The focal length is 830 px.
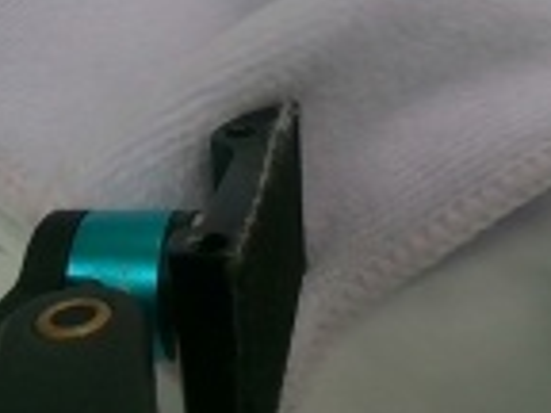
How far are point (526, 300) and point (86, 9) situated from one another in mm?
86

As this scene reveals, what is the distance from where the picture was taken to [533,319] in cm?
11.0

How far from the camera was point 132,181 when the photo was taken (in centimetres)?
11.3

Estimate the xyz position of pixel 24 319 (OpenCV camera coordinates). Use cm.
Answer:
(-2.0, 0.9, 7.1)

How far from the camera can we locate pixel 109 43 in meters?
0.138

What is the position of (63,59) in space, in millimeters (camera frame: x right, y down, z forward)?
(-33, -24, 137)

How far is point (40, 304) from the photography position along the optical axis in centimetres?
7.3

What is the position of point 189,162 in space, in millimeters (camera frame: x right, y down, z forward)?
(-11, -6, 110)

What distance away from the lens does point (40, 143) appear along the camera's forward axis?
4.99 inches

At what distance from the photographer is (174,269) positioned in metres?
0.074

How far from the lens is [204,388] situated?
74 millimetres

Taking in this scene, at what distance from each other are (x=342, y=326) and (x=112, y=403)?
0.047 meters

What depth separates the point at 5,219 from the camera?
12.2 centimetres

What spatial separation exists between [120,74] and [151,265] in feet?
0.205

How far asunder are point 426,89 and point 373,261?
0.080 feet

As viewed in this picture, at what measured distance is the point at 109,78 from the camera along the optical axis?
0.134 m
